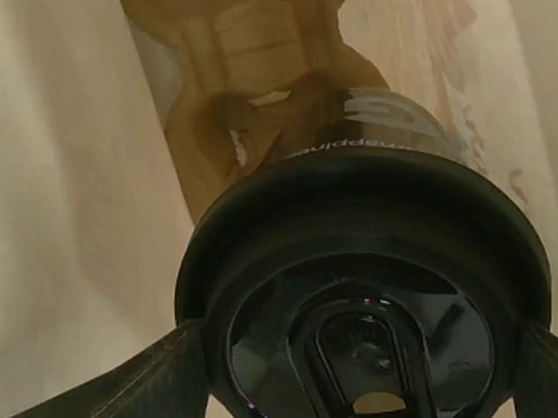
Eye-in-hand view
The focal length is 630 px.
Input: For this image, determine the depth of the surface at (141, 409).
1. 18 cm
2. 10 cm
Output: 2
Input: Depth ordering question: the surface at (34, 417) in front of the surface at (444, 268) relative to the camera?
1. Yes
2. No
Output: 1
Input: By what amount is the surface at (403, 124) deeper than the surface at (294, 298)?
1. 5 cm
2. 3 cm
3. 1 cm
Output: 2
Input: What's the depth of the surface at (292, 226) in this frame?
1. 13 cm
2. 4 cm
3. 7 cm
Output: 1
